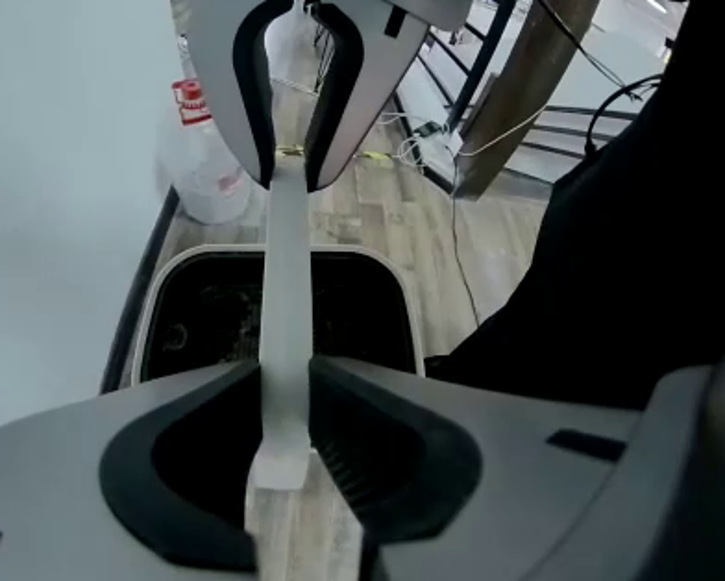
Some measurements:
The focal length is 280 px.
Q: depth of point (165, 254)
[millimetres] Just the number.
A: 841
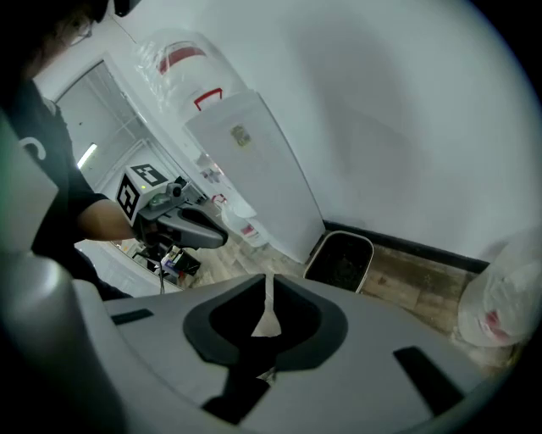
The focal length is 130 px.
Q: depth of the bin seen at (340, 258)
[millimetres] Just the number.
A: 494
